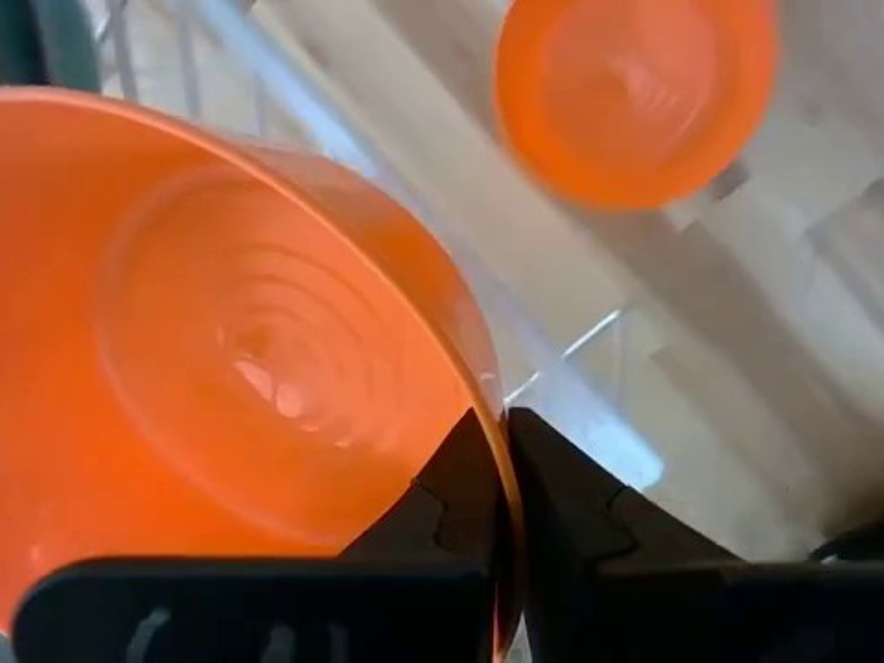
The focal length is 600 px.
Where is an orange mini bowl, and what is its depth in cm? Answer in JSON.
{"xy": [632, 81], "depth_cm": 30.0}
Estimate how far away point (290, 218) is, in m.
0.124
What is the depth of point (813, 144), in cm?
29.4
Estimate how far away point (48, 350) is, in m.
0.136
